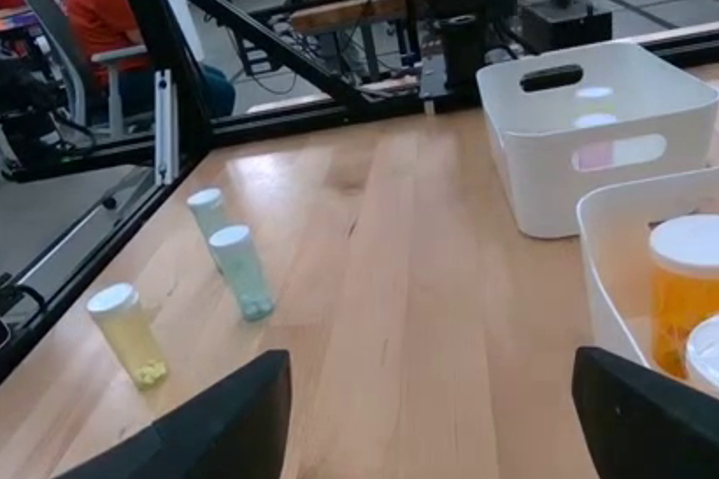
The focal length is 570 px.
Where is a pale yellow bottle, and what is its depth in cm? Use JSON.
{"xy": [116, 311], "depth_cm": 31.9}
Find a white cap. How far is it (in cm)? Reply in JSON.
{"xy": [709, 246], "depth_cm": 24.2}
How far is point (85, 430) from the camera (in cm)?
32.8
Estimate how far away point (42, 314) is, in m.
0.447
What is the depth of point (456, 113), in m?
0.689
